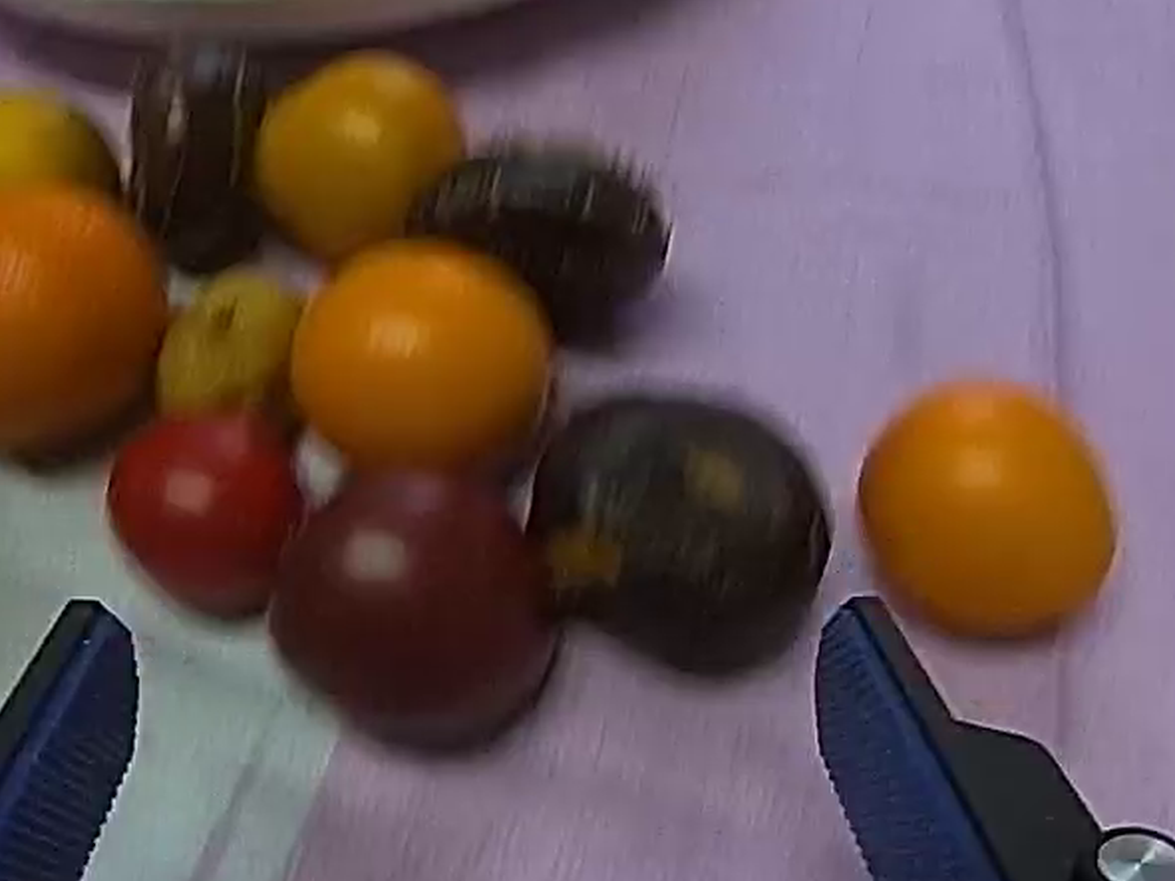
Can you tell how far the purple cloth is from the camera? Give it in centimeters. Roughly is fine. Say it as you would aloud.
twenty-six centimetres

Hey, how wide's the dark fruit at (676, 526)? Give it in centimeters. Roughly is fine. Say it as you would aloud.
four centimetres

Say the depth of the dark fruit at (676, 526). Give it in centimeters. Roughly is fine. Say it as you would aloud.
sixteen centimetres

